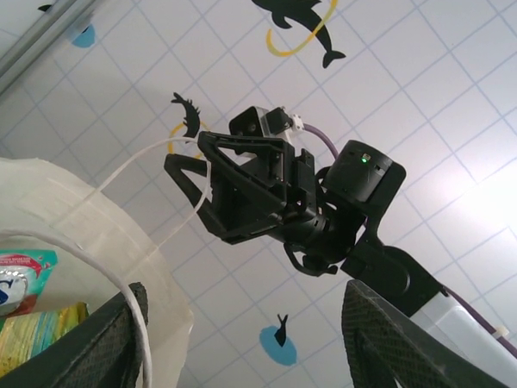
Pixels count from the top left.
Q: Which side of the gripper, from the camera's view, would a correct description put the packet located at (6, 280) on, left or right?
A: left
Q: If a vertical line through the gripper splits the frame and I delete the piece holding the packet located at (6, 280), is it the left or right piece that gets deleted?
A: left
